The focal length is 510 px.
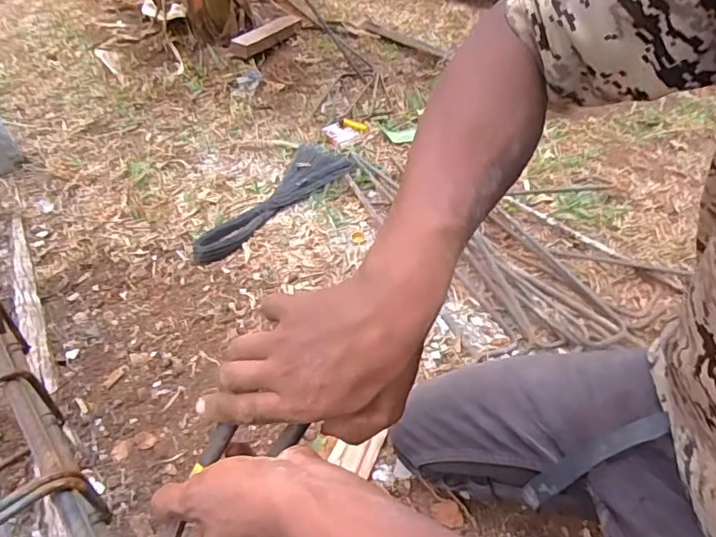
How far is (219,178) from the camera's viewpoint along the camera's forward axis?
1.21 metres

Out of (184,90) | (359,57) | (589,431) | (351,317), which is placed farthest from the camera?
(359,57)

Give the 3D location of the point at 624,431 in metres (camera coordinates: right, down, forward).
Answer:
(0.230, 0.141, 0.453)

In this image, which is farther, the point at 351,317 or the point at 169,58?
the point at 169,58

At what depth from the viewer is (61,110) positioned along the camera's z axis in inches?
59.20

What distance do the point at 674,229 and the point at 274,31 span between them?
48.75 inches

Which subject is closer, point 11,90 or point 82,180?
point 82,180

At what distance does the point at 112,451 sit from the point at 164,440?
0.222 ft

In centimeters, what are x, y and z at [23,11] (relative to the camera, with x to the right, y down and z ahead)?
(-141.5, -108.5, 211.6)

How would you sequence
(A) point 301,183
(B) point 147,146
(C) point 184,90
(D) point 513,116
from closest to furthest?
(D) point 513,116 → (A) point 301,183 → (B) point 147,146 → (C) point 184,90

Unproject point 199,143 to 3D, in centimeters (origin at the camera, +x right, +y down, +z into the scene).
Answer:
(-41.6, -32.7, 132.9)

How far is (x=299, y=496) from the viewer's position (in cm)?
27.6

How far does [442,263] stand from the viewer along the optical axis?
30.7cm

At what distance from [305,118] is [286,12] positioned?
55.8cm

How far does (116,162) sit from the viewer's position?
129.0cm

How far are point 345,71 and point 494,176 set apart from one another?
1336mm

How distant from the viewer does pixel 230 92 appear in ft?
4.81

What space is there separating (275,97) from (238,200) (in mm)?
441

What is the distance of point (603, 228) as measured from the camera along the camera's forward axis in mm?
1073

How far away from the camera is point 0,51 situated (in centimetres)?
184.4

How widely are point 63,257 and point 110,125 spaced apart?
542 millimetres

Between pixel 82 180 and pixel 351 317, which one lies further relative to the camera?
pixel 82 180

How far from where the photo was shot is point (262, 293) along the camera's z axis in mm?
925
